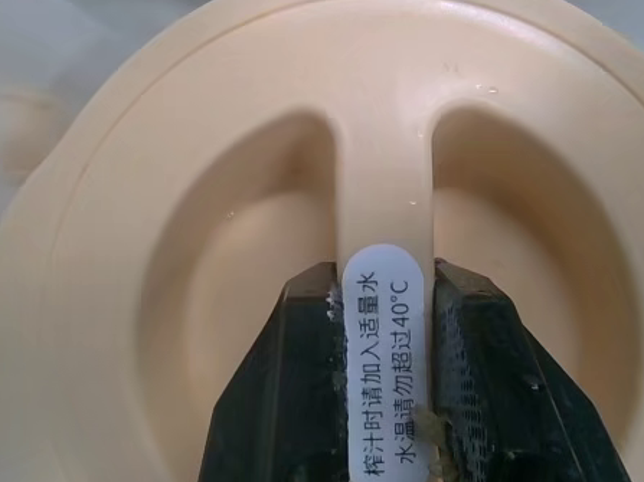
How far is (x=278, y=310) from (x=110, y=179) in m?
0.047

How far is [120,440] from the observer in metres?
0.098

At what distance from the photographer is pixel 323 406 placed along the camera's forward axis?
0.212 feet

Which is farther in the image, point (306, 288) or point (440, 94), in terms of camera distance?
point (440, 94)

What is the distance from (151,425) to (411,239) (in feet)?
0.184

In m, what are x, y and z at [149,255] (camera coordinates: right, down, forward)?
(-0.031, 0.002, 0.101)

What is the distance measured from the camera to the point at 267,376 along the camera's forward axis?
69 mm

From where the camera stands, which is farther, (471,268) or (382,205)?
(471,268)

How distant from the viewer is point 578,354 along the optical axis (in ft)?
0.355

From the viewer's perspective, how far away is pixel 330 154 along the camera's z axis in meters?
0.104

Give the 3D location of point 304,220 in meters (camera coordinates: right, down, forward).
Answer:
(-0.004, -0.004, 0.117)

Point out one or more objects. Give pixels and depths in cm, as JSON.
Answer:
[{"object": "flat round cream plastic lid", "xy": [355, 249], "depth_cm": 9.0}]

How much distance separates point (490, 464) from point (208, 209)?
6.9 centimetres

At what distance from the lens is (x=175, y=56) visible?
0.106 meters

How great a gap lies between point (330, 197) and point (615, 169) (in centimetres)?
5.2

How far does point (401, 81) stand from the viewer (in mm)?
103

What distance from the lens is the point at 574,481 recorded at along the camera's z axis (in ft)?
0.195
